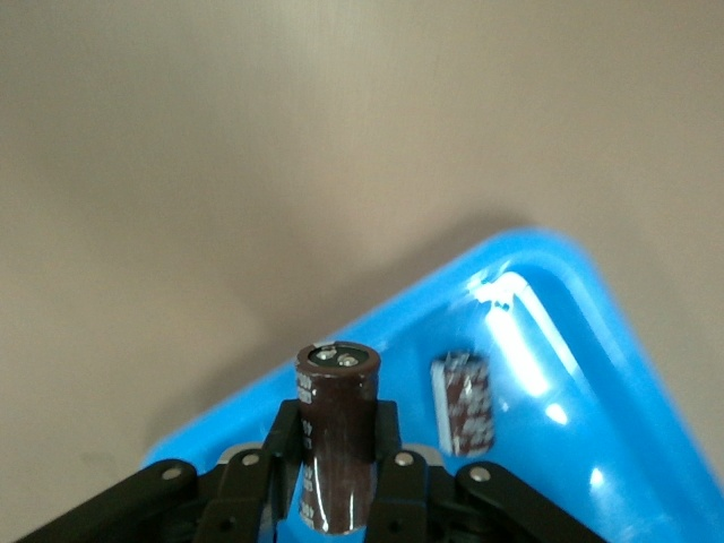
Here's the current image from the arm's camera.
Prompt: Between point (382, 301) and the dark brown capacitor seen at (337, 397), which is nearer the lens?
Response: The dark brown capacitor seen at (337, 397).

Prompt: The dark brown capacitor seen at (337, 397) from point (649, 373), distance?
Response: 15.6 cm.

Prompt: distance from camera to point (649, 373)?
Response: 20.5 cm.

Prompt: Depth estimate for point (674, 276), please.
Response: 23.5 cm.

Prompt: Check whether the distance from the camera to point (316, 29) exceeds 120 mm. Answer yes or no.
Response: Yes.

